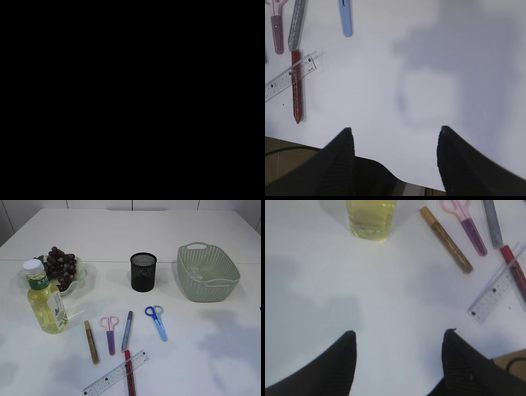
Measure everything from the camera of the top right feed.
For the fingers to line up with the red glue at x=296, y=85, the hand should shift 169mm left.
The red glue at x=296, y=85 lies ahead of the gripper tips, along the gripper axis, by 235mm.
